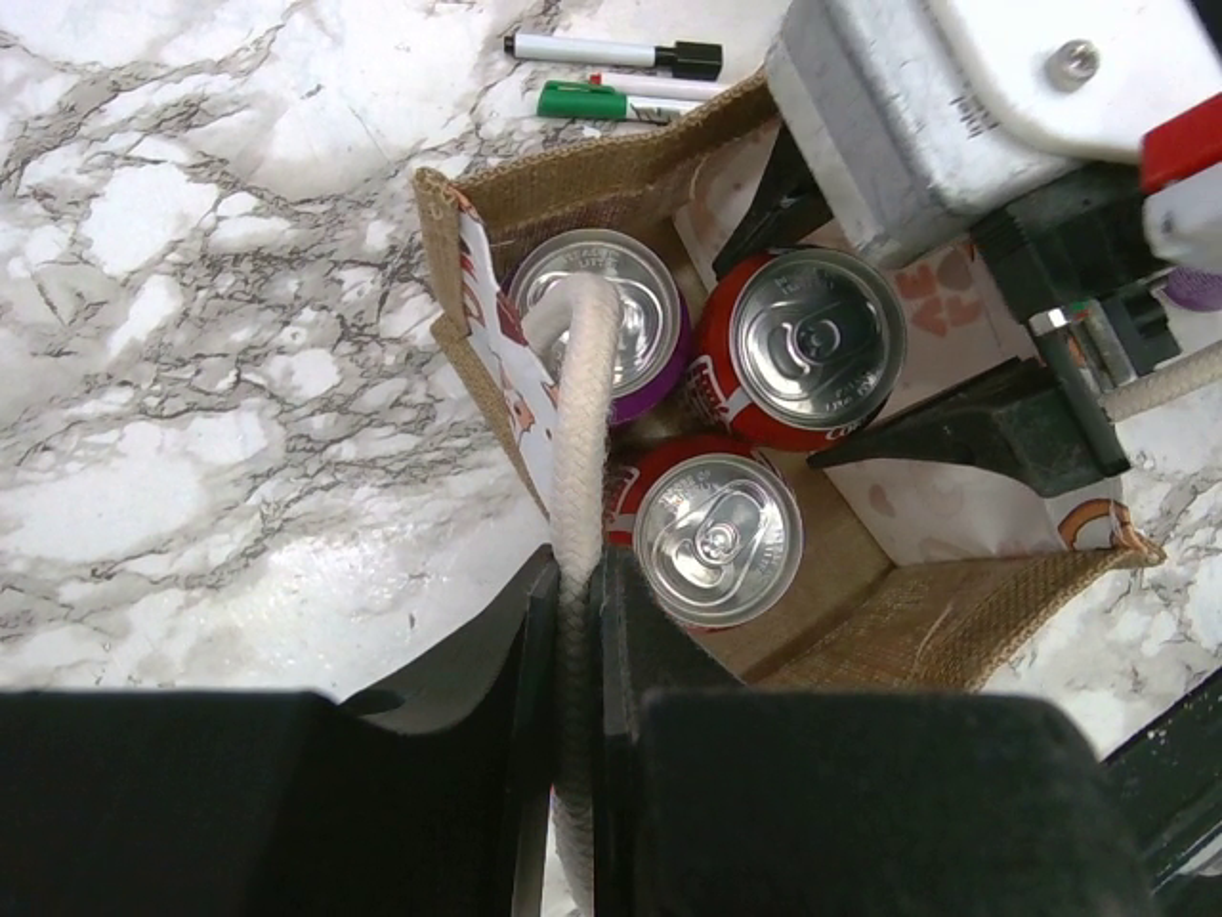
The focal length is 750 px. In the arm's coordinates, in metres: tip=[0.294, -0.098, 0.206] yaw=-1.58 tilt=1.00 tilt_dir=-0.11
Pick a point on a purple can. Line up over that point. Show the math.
Purple can: pixel (655, 333)
Spot straight below the gripper: (531, 561)
Error right in the picture ≈ 0.032 m
Error up in the picture ≈ 0.071 m
Picture right, in the arm's axes = (cos(yaw), sin(yaw)) = (cos(-1.58), sin(-1.58)) = (-0.009, -1.000)
Picture up, in the arm's axes = (-sin(yaw), cos(yaw)) = (1.000, -0.009)
Move = error right × picture right + error up × picture up = 0.032 × (-0.009, -1.000) + 0.071 × (1.000, -0.009) = (0.071, -0.033) m
New position = tip + move = (0.294, -0.098) + (0.071, -0.033) = (0.365, -0.131) m
Distance to move = √(0.071² + (-0.033)²) = 0.078 m
Lined up to begin with (within 0.02 m)? 0.078 ≥ 0.02, so no
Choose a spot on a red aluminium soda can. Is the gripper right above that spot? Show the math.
Red aluminium soda can: pixel (799, 333)
Spot straight below the gripper: (531, 561)
Error right in the picture ≈ 0.077 m
Error up in the picture ≈ 0.072 m
Picture right, in the arm's axes = (cos(yaw), sin(yaw)) = (cos(-1.58), sin(-1.58)) = (-0.009, -1.000)
Picture up, in the arm's axes = (-sin(yaw), cos(yaw)) = (1.000, -0.009)
Move = error right × picture right + error up × picture up = 0.077 × (-0.009, -1.000) + 0.072 × (1.000, -0.009) = (0.071, -0.078) m
New position = tip + move = (0.294, -0.098) + (0.071, -0.078) = (0.365, -0.176) m
Distance to move = √(0.071² + (-0.078)²) = 0.105 m
Lined up (within 0.02 m)? 0.105 ≥ 0.02, so no
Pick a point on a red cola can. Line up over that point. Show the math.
Red cola can: pixel (707, 514)
Spot straight below the gripper: (531, 561)
Error right in the picture ≈ 0.048 m
Error up in the picture ≈ 0.014 m
Picture right, in the arm's axes = (cos(yaw), sin(yaw)) = (cos(-1.58), sin(-1.58)) = (-0.009, -1.000)
Picture up, in the arm's axes = (-sin(yaw), cos(yaw)) = (1.000, -0.009)
Move = error right × picture right + error up × picture up = 0.048 × (-0.009, -1.000) + 0.014 × (1.000, -0.009) = (0.014, -0.048) m
New position = tip + move = (0.294, -0.098) + (0.014, -0.048) = (0.308, -0.146) m
Distance to move = √(0.014² + (-0.048)²) = 0.050 m
Lined up to begin with (within 0.02 m)? 0.050 ≥ 0.02, so no
